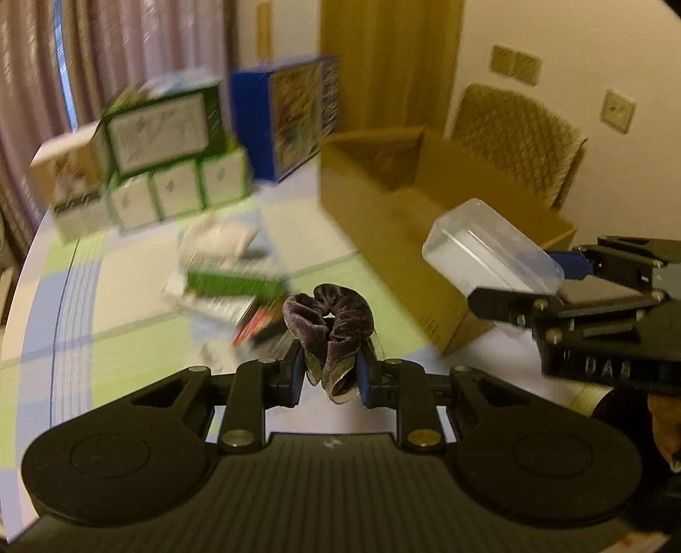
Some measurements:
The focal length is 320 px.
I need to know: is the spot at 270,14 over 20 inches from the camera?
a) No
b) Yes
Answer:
b
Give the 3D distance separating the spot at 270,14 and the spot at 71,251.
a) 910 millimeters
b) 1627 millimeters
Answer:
a
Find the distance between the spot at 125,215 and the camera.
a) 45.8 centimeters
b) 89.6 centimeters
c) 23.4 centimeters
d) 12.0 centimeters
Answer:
a
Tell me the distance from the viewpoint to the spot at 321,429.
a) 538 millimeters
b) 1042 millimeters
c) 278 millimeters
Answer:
c
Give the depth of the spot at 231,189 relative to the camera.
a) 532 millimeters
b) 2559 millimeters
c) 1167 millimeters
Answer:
a
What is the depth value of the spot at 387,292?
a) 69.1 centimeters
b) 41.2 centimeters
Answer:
b
